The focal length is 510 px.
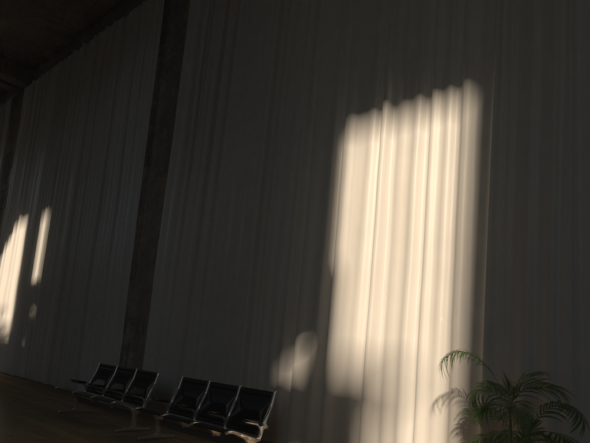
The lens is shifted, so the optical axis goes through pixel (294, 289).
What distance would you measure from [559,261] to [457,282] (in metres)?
0.98

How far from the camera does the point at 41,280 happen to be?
41.2 ft

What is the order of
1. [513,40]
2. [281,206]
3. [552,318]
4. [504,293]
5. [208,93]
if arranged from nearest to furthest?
[552,318] < [504,293] < [513,40] < [281,206] < [208,93]

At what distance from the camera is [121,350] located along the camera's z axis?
391 inches

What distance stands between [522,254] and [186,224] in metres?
5.66

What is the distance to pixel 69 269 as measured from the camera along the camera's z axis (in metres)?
11.7

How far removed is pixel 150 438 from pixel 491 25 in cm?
640

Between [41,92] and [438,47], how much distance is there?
12.8 m

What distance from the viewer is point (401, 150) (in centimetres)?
604

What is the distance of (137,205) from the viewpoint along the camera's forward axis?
10091 millimetres

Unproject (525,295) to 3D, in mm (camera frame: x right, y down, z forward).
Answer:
(2198, 48, 4824)

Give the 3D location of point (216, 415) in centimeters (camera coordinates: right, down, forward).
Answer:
(-92, 147, 595)

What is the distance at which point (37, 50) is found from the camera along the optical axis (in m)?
14.8

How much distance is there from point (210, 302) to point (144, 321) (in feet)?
6.96

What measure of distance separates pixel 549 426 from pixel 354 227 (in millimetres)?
3128

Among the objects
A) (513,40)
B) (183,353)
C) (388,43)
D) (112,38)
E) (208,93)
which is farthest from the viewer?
(112,38)

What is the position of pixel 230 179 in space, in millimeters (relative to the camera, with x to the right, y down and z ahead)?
(-1046, -1788, 8171)

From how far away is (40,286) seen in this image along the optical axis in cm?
1253

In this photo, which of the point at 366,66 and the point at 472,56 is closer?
the point at 472,56

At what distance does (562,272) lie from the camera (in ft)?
15.3

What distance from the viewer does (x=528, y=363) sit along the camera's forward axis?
4734mm

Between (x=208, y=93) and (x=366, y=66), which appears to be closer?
(x=366, y=66)

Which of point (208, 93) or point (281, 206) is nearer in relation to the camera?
point (281, 206)
